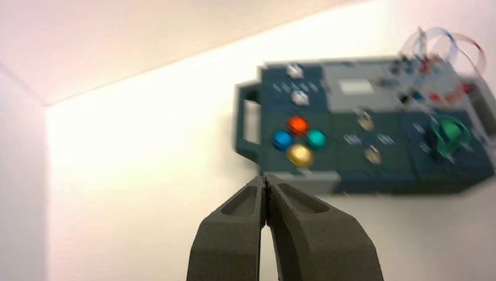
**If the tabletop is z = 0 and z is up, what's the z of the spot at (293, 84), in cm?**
8.6 centimetres

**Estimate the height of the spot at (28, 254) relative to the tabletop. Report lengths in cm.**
3.2 centimetres

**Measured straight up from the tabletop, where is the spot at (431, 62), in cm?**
8.7 centimetres

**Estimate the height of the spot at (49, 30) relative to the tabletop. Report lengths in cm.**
14.9 centimetres

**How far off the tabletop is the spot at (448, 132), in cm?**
10.6 centimetres

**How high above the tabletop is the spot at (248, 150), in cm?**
8.5 centimetres

